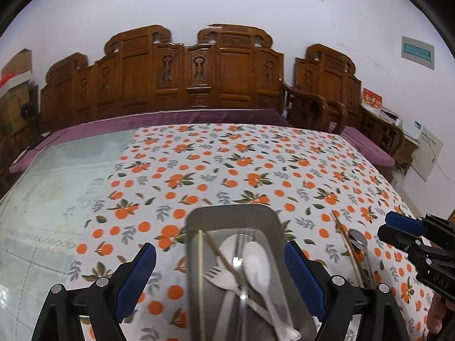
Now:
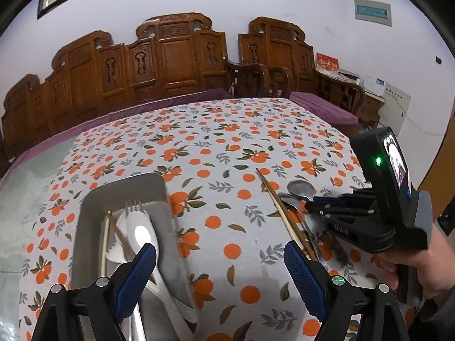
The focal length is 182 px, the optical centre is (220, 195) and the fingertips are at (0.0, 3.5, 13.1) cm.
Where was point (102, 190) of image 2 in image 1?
[206, 211]
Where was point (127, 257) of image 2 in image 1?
[241, 286]
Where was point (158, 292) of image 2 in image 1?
[269, 316]
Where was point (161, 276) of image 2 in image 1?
[271, 302]
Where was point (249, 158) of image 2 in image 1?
[323, 198]
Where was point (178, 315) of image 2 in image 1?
[286, 335]
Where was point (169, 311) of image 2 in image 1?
[279, 332]
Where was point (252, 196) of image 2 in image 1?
[329, 235]
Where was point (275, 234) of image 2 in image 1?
[346, 270]
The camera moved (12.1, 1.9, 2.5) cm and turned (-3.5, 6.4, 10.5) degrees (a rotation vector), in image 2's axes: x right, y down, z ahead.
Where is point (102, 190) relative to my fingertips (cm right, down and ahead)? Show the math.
In image 1: (206, 211)
Lens distortion: too large to triangulate
Depth by eye ≈ 21.4 cm
Right of the camera ≈ -16.5 cm
Down from the camera ≈ -0.7 cm
From the fingertips = (right, down, depth) − fingertips = (-16.5, -0.7, 21.4) − (0.0, 3.5, 13.1) = (-16.5, -4.2, 8.3) cm
Between the fingers? no
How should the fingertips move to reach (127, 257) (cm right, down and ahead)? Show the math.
In image 1: (241, 286)
Lens distortion: too large to triangulate
Depth by eye ≈ 17.4 cm
Right of the camera ≈ -10.3 cm
Down from the camera ≈ 6.9 cm
From the fingertips = (right, down, depth) − fingertips = (-10.3, 6.9, 17.4) − (0.0, 3.5, 13.1) = (-10.3, 3.4, 4.3) cm
Between the fingers? no
